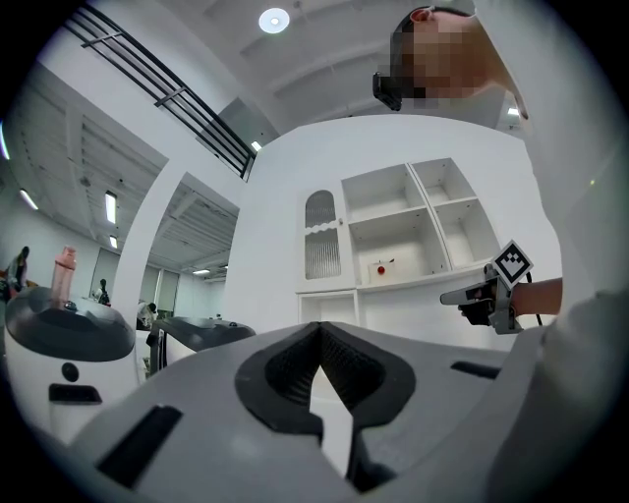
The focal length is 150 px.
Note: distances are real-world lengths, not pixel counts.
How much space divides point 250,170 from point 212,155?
2.534 ft

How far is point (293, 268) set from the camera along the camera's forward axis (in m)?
1.076

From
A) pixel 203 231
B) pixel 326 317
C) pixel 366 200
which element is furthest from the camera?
pixel 203 231

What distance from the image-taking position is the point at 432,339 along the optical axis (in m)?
0.585

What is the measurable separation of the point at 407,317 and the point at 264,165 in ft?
7.566

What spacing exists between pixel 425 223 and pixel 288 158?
66.87 inches

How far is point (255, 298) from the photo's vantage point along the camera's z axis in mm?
1147

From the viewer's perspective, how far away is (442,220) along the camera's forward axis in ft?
2.202

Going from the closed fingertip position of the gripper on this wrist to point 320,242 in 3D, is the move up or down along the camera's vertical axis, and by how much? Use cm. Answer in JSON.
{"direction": "up", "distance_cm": 9.4}

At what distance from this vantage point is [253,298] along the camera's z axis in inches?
45.48

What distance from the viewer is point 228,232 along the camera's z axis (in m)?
2.671

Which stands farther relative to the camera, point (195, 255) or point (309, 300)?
point (195, 255)

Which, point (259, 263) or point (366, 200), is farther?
point (259, 263)

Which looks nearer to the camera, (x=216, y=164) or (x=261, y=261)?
(x=261, y=261)

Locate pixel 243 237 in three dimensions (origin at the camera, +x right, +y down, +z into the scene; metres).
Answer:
(-0.766, -0.138, 1.483)

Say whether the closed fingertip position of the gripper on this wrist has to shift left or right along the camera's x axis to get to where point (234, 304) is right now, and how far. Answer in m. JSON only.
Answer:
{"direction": "left", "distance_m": 0.759}

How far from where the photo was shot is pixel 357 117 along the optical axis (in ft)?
4.825

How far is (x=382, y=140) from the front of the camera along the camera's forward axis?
3.843 feet

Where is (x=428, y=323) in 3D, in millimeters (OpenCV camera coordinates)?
(601, 390, 625)

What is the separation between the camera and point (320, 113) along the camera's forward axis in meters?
3.063

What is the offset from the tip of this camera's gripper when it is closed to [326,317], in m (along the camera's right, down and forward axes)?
(0.062, 0.363, 0.751)

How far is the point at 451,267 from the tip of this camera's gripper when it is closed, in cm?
64.5

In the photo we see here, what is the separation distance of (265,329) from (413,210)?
120.8cm

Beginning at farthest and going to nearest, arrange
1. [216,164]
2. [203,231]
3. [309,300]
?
[203,231] → [216,164] → [309,300]

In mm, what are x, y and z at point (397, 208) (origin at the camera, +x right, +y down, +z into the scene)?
(544, -275, 892)

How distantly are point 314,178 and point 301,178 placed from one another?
6.14 inches

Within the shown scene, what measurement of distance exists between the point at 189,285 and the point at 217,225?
5062 mm
